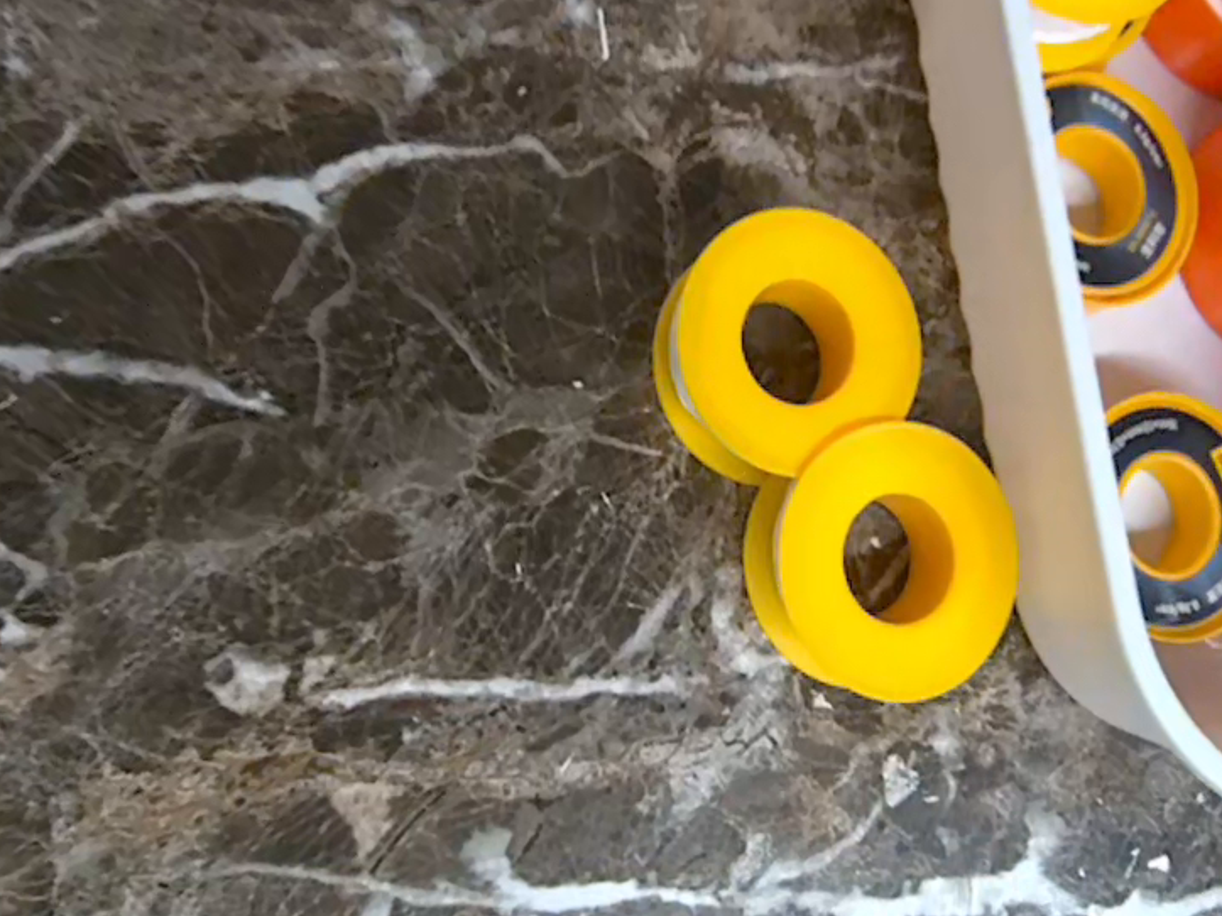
<question>For my lab report, what is the width of the plain yellow spool at <898, 467>?
(A) 3.9 in (B) 2.2 in</question>
<answer>B</answer>
<question>Let me know the depth of the plain yellow spool at <898, 467>.
(A) 5.0 in (B) 7.1 in (C) 14.3 in (D) 10.1 in</question>
<answer>D</answer>
